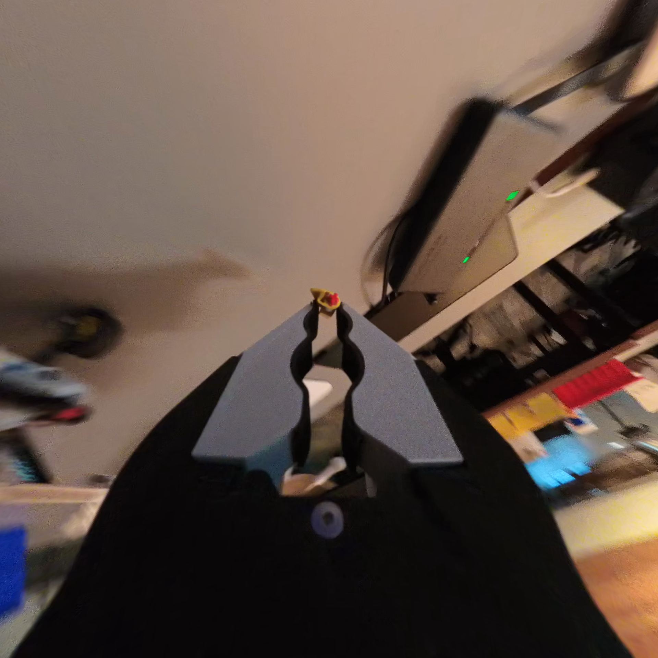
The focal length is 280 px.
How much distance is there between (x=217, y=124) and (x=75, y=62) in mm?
47

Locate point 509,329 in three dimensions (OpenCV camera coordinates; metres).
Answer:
(1.902, 0.009, 2.905)

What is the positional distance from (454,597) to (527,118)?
20.8cm

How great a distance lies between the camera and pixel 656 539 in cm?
426.2

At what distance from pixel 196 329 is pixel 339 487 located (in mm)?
418

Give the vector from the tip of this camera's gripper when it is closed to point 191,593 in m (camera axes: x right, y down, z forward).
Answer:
(-0.021, 0.054, -0.111)

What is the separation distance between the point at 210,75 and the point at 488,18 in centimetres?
12.8

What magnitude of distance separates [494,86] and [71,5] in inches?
7.38

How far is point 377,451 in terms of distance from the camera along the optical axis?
6.8 cm

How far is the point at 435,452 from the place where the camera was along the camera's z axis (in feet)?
0.215

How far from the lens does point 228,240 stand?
6.78 inches

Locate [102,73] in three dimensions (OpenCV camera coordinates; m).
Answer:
(-0.082, -0.093, 0.100)

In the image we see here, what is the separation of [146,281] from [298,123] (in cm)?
12.9

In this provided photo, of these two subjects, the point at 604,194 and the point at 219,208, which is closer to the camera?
the point at 219,208

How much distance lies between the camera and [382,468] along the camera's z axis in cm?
6.9

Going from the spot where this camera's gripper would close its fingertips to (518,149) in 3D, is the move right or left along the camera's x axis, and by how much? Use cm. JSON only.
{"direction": "right", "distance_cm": 11.0}

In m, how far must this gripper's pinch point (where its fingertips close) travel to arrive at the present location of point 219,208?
0.081

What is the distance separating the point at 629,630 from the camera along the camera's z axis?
10.786 ft

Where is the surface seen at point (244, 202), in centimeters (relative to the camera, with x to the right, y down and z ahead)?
(-4.8, -7.2, 15.6)

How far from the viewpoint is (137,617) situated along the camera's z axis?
39mm

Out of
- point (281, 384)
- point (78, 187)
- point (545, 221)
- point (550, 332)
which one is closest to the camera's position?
point (281, 384)

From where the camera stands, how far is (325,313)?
138mm

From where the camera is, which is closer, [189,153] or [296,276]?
[189,153]

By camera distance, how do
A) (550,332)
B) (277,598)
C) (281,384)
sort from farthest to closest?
1. (550,332)
2. (281,384)
3. (277,598)

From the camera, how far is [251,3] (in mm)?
99

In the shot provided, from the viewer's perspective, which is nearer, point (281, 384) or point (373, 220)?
point (281, 384)

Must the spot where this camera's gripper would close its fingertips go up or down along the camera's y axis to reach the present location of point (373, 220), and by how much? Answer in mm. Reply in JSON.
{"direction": "up", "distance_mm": 64}
